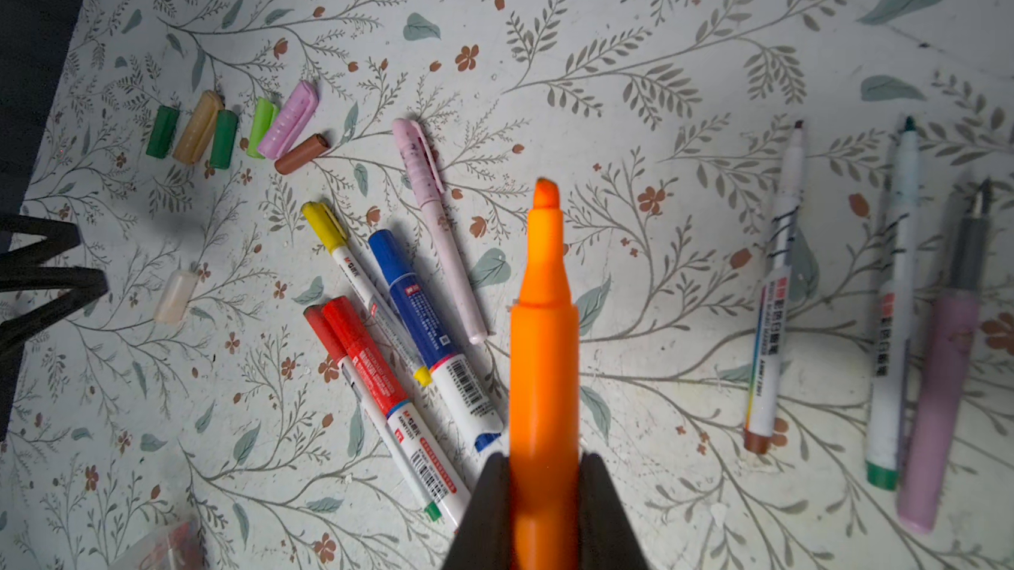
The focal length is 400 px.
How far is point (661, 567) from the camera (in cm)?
17.5
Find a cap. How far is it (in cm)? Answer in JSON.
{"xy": [318, 214], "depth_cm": 26.1}
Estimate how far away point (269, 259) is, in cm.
28.5
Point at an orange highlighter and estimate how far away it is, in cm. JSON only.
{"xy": [546, 322], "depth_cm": 8.3}
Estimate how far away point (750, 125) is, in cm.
18.8
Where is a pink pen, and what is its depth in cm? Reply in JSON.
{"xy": [957, 304], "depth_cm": 14.6}
